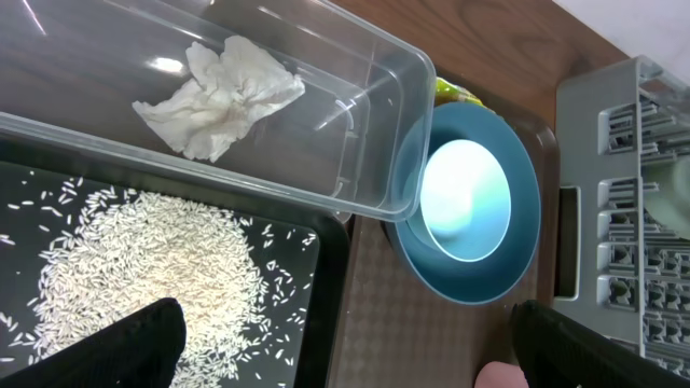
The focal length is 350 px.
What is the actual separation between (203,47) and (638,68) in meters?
0.511

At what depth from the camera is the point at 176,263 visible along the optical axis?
0.264 meters

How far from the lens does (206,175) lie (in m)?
0.188

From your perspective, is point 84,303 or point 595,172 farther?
point 595,172

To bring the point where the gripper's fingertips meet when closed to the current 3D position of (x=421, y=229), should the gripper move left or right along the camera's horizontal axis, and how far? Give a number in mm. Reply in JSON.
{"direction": "right", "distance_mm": 68}

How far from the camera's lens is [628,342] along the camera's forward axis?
15.53 inches

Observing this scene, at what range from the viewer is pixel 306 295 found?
1.020 feet

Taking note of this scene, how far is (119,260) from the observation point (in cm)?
24.7

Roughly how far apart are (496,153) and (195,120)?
31.3cm

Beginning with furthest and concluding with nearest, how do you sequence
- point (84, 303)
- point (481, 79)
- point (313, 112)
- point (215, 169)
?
point (481, 79) > point (313, 112) > point (84, 303) > point (215, 169)

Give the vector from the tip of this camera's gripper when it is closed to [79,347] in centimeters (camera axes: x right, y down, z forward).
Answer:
(-5.0, -0.5, -2.9)

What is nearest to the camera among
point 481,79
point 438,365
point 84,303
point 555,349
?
point 555,349

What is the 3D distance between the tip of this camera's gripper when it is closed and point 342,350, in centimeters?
25.2

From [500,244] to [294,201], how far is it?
11.12 inches

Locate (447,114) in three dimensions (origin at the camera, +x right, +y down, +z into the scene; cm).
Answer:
(10.3, -8.2, 35.9)

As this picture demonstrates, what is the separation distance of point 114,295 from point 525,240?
391mm

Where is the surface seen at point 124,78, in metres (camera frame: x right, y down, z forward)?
(-0.168, -0.088, 0.261)

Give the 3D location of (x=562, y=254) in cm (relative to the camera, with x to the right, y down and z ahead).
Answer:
(29.1, 8.1, 47.1)

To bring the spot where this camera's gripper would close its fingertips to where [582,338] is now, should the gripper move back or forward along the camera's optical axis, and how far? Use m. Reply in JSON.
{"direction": "back", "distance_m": 0.025}

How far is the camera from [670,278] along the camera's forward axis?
0.591 metres

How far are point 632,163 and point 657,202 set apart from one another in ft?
0.390

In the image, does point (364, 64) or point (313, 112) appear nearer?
point (364, 64)

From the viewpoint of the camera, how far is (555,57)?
0.527 metres

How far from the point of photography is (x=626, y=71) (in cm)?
44.3

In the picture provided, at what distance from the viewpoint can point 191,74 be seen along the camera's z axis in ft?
0.927

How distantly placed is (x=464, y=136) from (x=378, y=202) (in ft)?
0.540

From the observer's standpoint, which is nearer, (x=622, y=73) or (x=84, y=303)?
(x=84, y=303)
